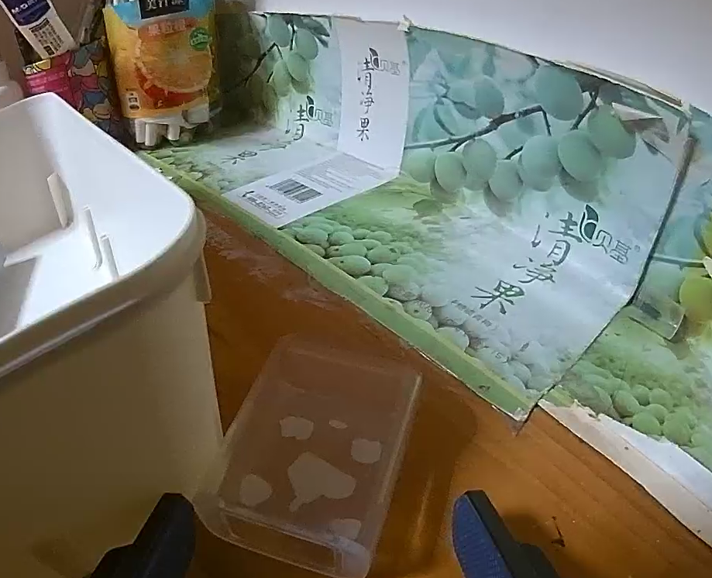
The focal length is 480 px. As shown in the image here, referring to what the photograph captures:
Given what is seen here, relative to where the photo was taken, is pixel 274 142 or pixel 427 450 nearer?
pixel 427 450

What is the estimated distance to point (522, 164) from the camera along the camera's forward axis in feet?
0.75

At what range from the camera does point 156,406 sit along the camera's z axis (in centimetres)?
8.6

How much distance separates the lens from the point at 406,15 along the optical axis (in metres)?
0.24

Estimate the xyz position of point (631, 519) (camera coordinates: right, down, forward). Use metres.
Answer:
(0.091, 0.069, 0.122)

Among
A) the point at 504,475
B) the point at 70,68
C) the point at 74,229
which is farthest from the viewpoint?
the point at 70,68

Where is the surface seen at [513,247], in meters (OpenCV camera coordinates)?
(0.080, -0.023, 0.237)

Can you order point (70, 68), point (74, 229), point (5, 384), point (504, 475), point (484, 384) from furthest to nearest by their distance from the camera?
point (70, 68), point (74, 229), point (484, 384), point (504, 475), point (5, 384)

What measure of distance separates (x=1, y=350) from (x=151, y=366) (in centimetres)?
2.9

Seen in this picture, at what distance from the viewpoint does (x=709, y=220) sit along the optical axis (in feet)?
0.54

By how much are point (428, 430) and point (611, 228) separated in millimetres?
137

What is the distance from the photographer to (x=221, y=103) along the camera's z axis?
1.184 ft

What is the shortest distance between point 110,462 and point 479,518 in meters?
0.08

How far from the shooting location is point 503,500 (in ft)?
0.42

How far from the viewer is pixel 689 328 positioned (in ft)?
0.62

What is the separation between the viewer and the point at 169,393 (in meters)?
0.09

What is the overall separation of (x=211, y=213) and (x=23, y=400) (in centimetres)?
20.9

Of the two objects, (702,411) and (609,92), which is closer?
(702,411)

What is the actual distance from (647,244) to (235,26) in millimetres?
335

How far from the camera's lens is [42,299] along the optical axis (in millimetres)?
200

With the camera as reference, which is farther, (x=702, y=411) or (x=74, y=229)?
(x=74, y=229)

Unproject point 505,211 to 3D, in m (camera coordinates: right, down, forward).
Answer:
(0.080, -0.043, 0.249)

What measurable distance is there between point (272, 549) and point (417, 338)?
0.10 m
